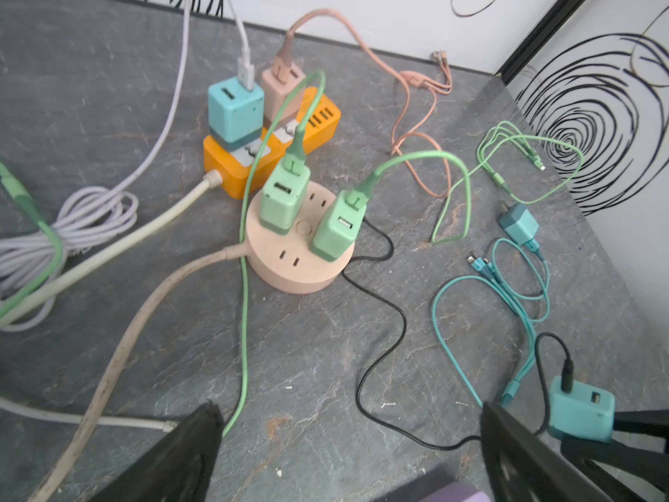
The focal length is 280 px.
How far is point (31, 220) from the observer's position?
216 millimetres

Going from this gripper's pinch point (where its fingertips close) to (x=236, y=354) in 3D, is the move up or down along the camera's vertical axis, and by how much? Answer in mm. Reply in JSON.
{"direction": "down", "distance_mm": 25}

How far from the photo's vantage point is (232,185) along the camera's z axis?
0.27 m

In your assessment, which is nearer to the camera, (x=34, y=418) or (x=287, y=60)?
(x=34, y=418)

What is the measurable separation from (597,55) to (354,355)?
70.9 centimetres

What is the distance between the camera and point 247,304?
9.57 inches

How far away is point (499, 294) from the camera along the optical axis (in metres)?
0.35

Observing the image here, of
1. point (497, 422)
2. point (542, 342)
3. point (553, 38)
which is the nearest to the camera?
point (497, 422)

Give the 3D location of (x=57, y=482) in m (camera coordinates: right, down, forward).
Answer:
(-0.140, 0.110, 0.149)

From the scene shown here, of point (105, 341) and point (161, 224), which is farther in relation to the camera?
point (161, 224)

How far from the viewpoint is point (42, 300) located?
180mm

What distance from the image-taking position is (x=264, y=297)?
250 mm

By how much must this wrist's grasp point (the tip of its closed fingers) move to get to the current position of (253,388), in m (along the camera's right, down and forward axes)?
(-0.067, 0.047, 0.127)

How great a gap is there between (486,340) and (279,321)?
23.9 cm

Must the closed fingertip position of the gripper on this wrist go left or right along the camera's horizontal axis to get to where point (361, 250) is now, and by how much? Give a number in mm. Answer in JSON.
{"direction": "right", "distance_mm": 25}

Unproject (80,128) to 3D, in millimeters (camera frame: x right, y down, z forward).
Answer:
(-216, -98, 254)

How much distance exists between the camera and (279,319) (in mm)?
247

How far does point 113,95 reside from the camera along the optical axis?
0.28 m

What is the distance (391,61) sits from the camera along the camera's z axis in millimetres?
478

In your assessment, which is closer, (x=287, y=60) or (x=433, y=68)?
(x=287, y=60)

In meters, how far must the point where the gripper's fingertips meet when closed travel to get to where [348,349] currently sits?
0.17

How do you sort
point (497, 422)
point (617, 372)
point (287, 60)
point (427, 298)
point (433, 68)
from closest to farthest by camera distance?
point (497, 422)
point (287, 60)
point (427, 298)
point (617, 372)
point (433, 68)

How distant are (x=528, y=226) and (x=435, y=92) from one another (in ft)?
0.89

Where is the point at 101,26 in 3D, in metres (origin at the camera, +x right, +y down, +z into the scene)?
(-0.235, -0.213, 0.304)

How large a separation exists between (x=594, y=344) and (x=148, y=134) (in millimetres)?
603

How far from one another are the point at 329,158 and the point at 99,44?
9.69 inches

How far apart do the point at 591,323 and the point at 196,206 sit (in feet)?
1.78
